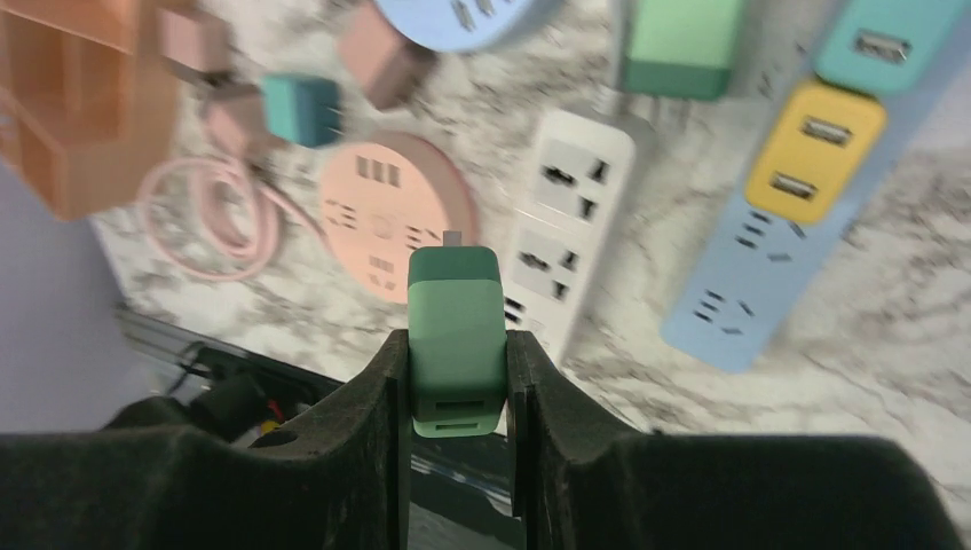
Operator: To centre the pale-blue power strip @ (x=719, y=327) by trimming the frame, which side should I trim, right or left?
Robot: left
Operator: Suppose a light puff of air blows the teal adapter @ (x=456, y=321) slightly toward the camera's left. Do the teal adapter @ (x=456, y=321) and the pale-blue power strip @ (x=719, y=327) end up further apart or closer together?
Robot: further apart
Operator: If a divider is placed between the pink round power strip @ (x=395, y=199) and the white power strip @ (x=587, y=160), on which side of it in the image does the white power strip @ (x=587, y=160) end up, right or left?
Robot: right
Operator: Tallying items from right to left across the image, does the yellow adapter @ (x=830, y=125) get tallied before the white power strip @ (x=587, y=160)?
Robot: yes
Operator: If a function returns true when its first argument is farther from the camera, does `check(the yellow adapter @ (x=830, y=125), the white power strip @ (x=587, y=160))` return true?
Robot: no
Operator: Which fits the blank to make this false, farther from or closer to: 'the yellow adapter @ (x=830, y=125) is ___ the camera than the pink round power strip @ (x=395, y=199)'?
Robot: farther from
